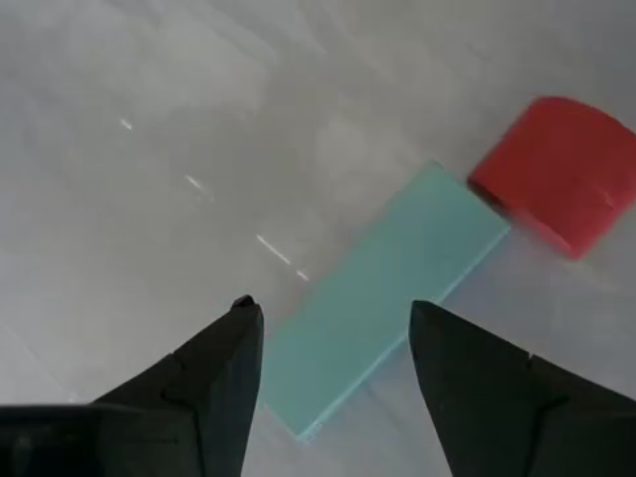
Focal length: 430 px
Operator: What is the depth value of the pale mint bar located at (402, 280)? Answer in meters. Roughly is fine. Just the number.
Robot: 0.13
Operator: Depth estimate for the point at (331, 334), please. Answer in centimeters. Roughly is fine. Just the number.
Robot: 13
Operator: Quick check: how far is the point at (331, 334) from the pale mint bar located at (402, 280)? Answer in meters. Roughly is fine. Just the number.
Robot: 0.03
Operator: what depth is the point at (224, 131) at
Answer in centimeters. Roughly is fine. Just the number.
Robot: 16
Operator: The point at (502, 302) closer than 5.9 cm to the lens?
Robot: No.
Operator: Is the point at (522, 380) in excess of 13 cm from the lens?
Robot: No.
